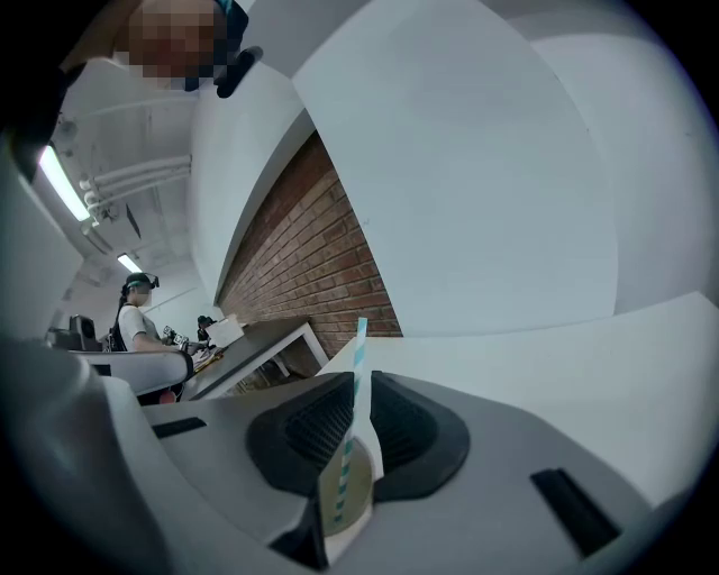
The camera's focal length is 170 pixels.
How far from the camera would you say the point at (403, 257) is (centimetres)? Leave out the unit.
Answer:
29.8
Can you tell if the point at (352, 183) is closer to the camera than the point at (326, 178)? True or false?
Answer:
True
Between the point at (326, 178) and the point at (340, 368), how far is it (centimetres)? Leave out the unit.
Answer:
59.7
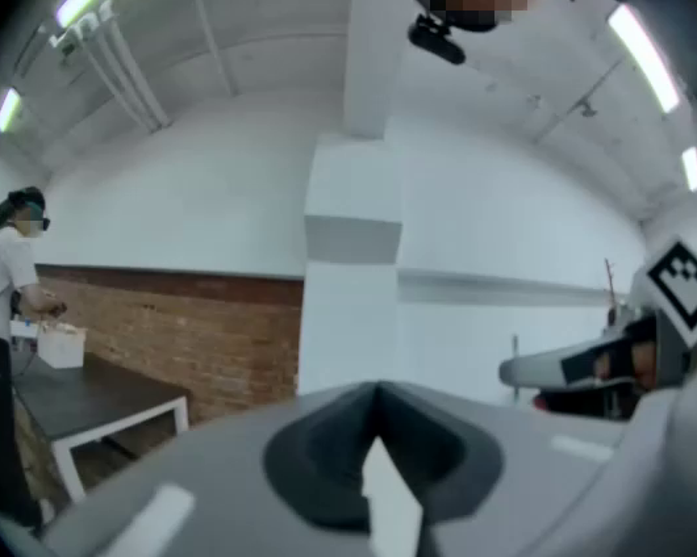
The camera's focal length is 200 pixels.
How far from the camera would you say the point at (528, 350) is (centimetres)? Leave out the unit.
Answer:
96.2
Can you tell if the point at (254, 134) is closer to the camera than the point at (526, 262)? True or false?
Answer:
False
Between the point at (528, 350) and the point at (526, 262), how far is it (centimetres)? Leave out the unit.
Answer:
59.8
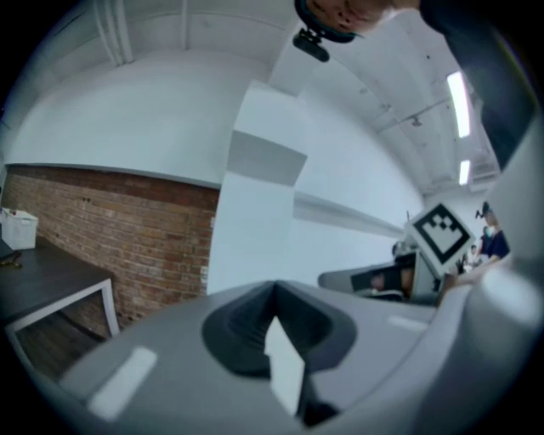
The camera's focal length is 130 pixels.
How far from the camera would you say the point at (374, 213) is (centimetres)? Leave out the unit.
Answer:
115.0
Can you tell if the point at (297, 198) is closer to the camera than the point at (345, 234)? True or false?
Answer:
True
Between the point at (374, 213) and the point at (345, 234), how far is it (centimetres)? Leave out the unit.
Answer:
42.8
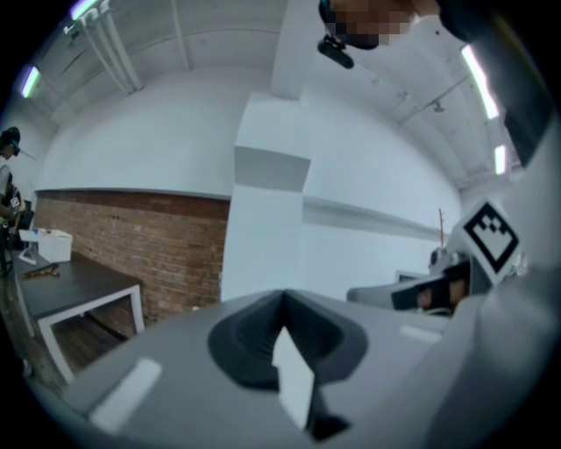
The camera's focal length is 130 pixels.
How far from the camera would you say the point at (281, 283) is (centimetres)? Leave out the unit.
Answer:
68.5
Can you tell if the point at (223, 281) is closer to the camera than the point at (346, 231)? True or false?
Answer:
True
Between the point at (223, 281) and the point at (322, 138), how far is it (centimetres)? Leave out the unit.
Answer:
121.8
